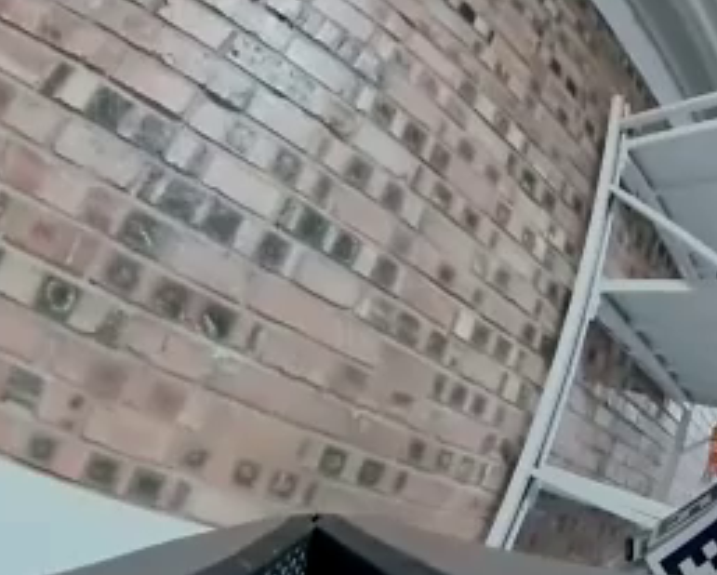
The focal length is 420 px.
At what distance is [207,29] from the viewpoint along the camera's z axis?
556mm

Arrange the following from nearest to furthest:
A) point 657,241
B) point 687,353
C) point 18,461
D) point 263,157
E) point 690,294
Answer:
point 18,461 < point 263,157 < point 690,294 < point 687,353 < point 657,241

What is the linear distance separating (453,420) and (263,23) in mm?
749

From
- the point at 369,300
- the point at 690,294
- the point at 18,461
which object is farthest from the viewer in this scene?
the point at 690,294

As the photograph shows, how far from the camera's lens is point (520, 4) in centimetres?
95.9

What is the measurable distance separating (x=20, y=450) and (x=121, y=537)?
0.168 metres

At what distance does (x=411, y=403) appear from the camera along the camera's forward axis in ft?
2.269

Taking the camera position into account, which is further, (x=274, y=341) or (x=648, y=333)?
(x=648, y=333)

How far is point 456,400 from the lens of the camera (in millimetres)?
744

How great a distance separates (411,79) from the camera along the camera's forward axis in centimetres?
74.4

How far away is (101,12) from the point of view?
0.477 m

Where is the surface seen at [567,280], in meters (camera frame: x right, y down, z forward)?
(0.491, -0.017, 0.946)

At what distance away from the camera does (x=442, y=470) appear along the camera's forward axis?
720mm

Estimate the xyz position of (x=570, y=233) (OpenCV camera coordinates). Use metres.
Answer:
(0.512, -0.131, 0.968)

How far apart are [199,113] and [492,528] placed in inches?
36.72

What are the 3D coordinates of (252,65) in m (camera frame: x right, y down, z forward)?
(-0.158, -0.342, 0.589)

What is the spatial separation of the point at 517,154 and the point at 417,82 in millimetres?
289

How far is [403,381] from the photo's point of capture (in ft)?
2.249

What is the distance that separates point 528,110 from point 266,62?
2.076ft

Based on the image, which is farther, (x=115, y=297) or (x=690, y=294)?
(x=690, y=294)

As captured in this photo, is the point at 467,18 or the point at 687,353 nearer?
the point at 467,18

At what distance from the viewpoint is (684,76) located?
1326mm

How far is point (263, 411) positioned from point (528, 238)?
65.3cm
